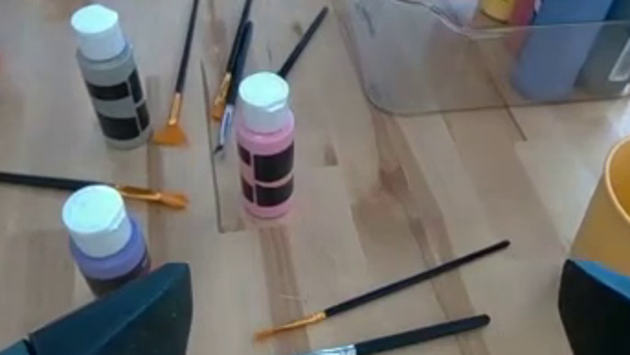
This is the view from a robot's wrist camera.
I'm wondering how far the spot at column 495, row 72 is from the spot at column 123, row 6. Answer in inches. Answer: 12.6 inches
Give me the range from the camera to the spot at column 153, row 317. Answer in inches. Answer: 3.5 inches
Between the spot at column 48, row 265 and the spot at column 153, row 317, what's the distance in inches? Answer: 12.1 inches
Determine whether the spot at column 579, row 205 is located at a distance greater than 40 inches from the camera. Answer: no
